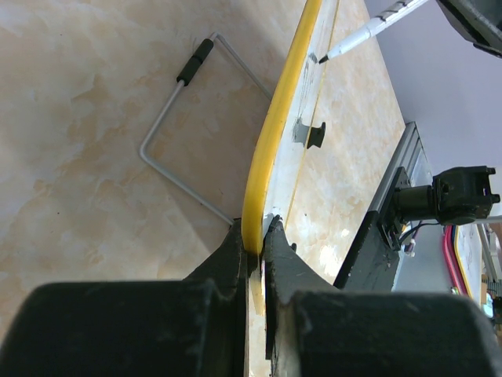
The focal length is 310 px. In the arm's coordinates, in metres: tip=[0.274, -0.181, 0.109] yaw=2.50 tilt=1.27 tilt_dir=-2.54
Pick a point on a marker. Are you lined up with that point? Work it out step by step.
Marker: pixel (386, 19)
Spot straight below the gripper: (159, 240)
Gap right in the picture ≈ 0.065 m
Gap up in the picture ≈ 0.133 m
Picture right, in the arm's axes = (cos(yaw), sin(yaw)) = (cos(2.50), sin(2.50)) = (-0.801, 0.598)
Picture up, in the arm's axes = (-sin(yaw), cos(yaw)) = (-0.598, -0.801)
Move = gap right × picture right + gap up × picture up = 0.065 × (-0.801, 0.598) + 0.133 × (-0.598, -0.801) = (-0.132, -0.068) m
Goal = tip + move = (0.274, -0.181) + (-0.132, -0.068) = (0.142, -0.249) m
Distance to move = √((-0.132)² + (-0.068)²) = 0.148 m
Lined up (within 0.02 m)? 0.148 ≥ 0.02, so no
